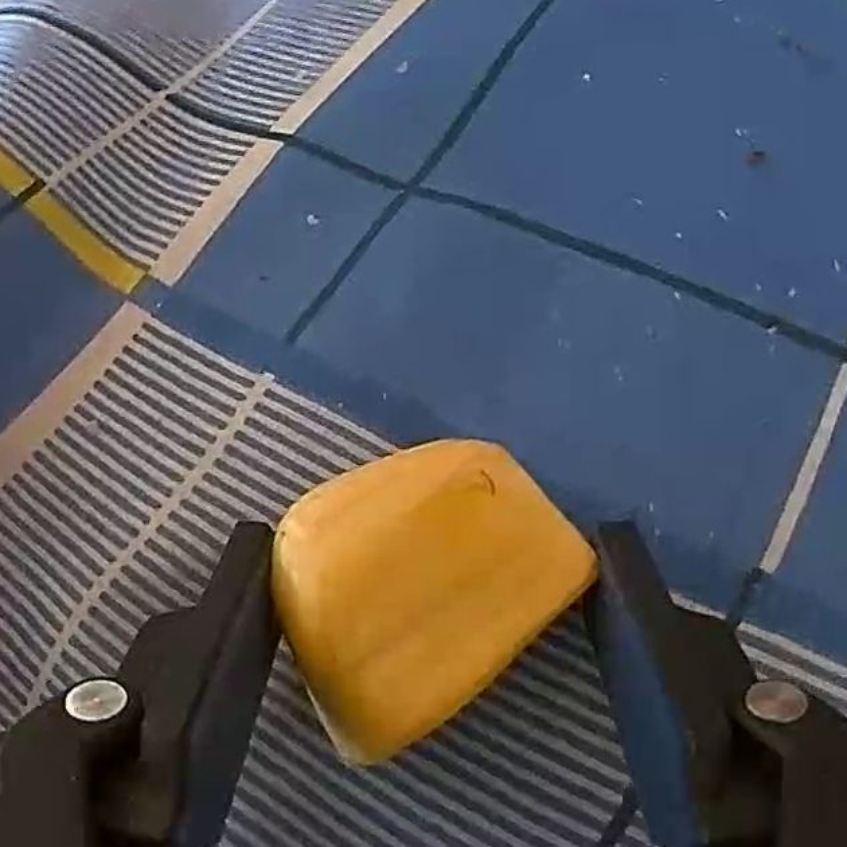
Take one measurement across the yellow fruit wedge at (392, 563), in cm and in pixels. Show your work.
True size ≈ 3.5 cm
Edge pixels: (325, 482), (491, 681)
Apparent size = √((491 − 325)² + (681 − 482)²) = 259 px
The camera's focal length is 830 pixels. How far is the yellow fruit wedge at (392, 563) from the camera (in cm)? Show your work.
Distance = focal length × true size / apparent size = 830 × 3.5 / 259 = 11.2 cm
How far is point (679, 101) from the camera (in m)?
0.18
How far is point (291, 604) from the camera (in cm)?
10.4
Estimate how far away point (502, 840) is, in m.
0.10
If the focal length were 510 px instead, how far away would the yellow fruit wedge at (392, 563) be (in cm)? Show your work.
Distance = focal length × true size / apparent size = 510 × 3.5 / 259 = 6.9 cm
